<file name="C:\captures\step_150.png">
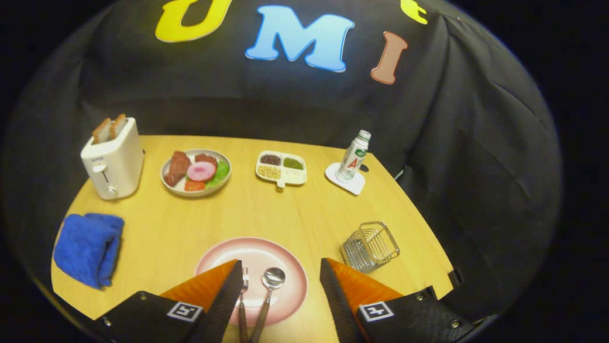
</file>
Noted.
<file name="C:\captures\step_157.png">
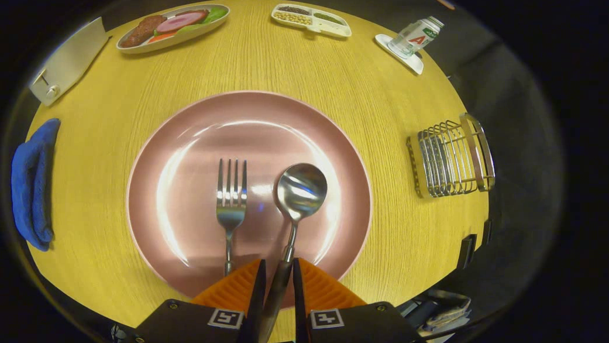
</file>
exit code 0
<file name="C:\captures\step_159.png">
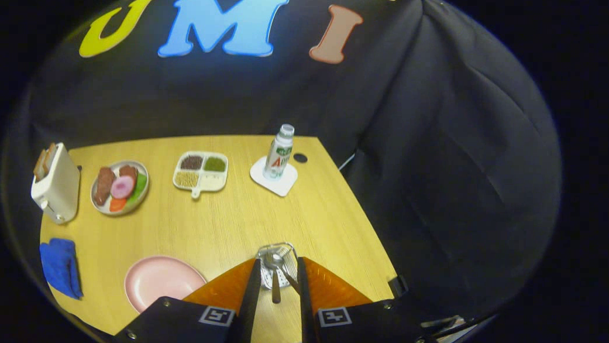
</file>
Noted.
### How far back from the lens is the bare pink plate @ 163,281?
25.2 centimetres.

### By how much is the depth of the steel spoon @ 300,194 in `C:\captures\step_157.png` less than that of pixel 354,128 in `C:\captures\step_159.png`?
73.2 centimetres.

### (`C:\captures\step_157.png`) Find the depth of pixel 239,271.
10.9 centimetres.

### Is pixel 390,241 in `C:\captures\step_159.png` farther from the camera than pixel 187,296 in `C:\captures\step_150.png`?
Yes.

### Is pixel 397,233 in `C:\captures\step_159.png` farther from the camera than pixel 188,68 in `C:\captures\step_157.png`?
Yes.

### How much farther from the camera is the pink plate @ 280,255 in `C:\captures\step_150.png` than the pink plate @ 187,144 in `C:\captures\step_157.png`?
19.3 centimetres.

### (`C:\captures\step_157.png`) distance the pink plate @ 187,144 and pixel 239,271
12.7 centimetres.

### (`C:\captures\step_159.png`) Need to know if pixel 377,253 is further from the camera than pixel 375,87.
No.

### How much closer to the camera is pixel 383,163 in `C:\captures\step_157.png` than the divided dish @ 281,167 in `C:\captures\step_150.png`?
39.5 centimetres.

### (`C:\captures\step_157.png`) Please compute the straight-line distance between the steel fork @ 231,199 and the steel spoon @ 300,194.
5.9 centimetres.

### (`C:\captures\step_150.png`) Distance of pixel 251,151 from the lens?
68.7 centimetres.

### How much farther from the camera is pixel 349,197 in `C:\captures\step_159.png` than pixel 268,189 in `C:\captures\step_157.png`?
50.5 centimetres.

